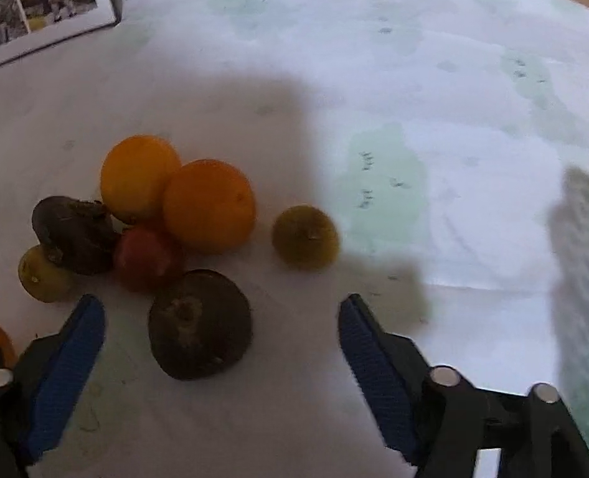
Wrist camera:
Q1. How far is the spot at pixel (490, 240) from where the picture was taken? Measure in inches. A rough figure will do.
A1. around 6 in

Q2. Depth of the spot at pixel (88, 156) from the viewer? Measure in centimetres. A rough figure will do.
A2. around 19 cm

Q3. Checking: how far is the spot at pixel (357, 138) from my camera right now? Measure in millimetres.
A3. around 190 mm

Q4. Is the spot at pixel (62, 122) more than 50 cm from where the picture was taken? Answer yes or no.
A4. no

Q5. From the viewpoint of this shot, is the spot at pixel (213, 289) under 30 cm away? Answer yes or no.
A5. yes

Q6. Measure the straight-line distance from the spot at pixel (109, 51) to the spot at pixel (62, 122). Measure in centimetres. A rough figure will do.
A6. around 8 cm

